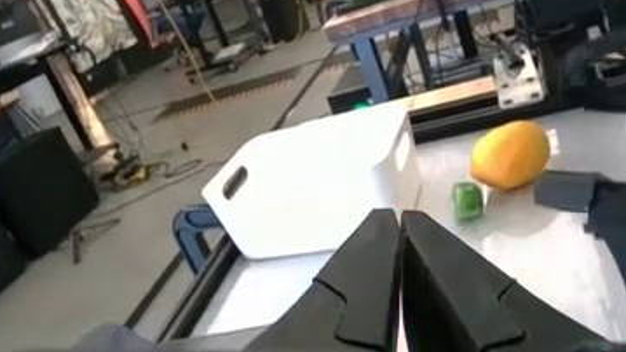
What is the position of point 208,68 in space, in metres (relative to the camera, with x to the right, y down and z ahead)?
(-0.984, -1.022, 5.384)

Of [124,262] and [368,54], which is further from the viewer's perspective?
[124,262]

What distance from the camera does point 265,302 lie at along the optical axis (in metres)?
0.505

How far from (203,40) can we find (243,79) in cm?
61.7

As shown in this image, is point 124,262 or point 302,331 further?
point 124,262

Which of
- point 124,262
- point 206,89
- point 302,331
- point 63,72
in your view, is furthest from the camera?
point 206,89

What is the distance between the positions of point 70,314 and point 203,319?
7.531ft

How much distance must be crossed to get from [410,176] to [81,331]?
7.235 ft

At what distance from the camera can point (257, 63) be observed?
5230 mm

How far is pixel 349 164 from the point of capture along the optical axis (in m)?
0.626

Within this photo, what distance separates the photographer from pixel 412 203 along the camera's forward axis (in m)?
0.543

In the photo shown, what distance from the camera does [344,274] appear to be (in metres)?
0.077

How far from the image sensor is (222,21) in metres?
5.165

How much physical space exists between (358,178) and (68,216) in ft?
10.898

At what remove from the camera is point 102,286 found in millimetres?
2678

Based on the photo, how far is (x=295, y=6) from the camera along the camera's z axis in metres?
5.103

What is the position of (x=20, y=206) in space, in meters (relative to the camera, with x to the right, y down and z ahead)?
(-1.587, 0.160, 3.185)
